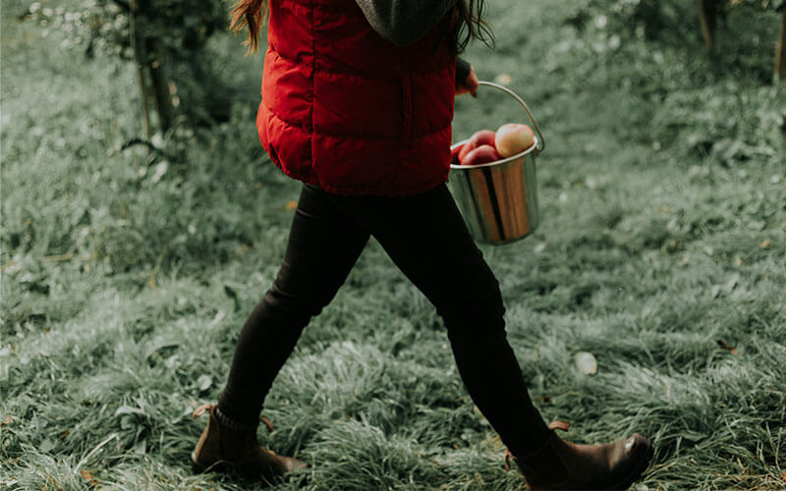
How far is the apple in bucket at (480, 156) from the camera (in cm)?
202.9
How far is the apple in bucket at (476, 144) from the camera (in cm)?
214.1
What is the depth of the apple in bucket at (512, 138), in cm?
204.7
